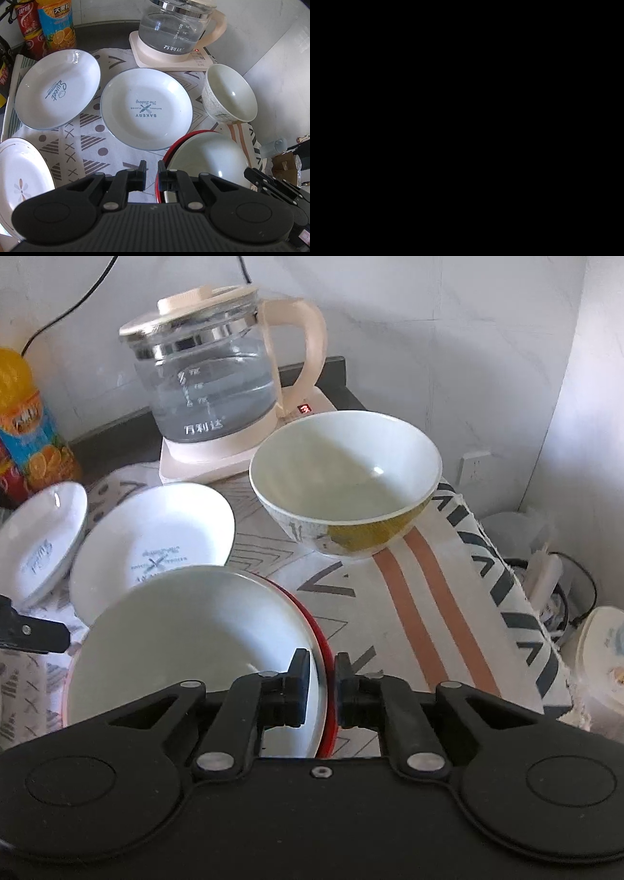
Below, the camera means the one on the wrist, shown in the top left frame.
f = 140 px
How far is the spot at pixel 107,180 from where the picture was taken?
8.9 cm
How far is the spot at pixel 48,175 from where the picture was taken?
17.7 cm
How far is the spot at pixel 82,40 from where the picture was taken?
30.6 cm
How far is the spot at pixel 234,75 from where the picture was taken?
30.6 cm
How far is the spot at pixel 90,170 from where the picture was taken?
22.4 cm
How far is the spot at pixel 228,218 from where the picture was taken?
4.6 cm
